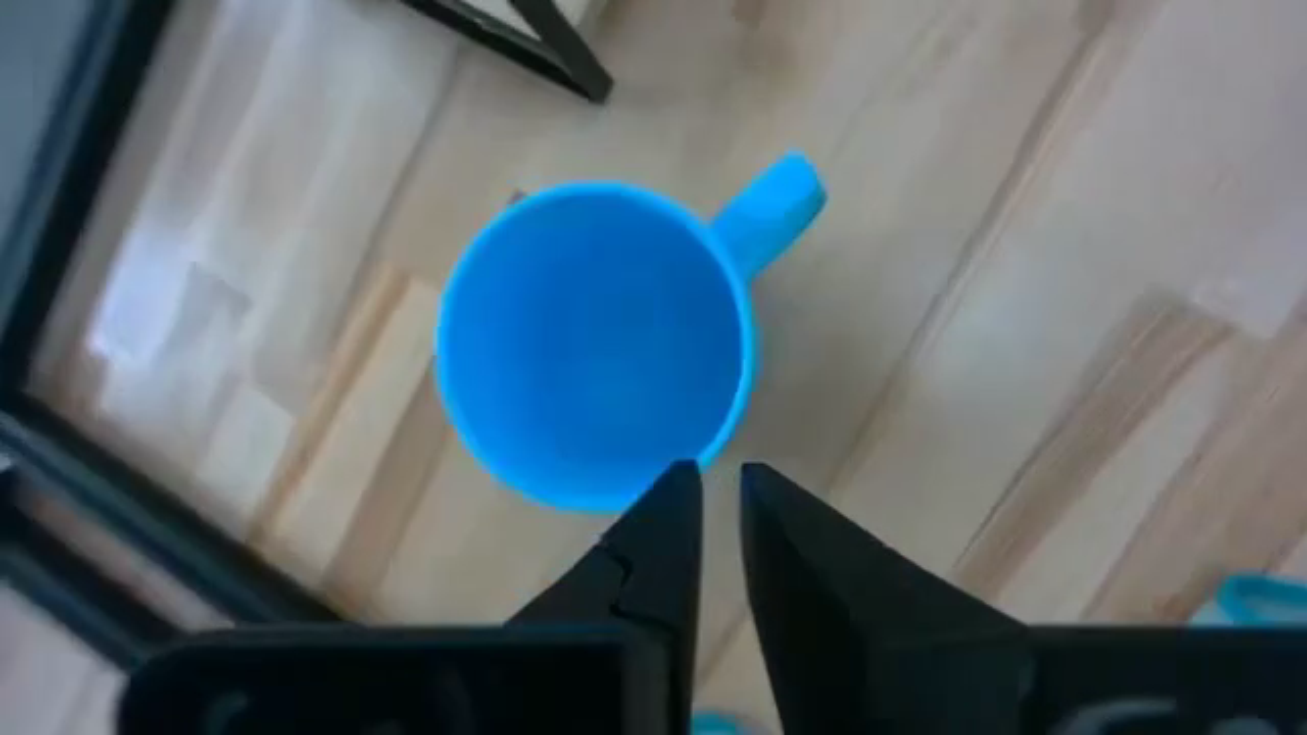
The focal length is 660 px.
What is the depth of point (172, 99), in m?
0.30
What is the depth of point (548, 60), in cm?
26.0
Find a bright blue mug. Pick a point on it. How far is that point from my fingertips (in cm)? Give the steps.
Where the fingertips would meet: pixel (720, 491), depth ~ 11.0 cm
Bright blue mug: pixel (593, 335), depth ~ 21.1 cm
Ahead = object depth - fingertip depth = 21.1 - 11.0 = 10.1 cm
Right of the fingertips ~ -3.1 cm
Down from the fingertips ~ -3.2 cm
Total distance = sqrt(ahead**2 + right**2 + down**2) = sqrt(10.1**2 + (-3.1)**2 + (-3.2)**2) = 11.0 cm
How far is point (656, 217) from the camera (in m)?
0.19
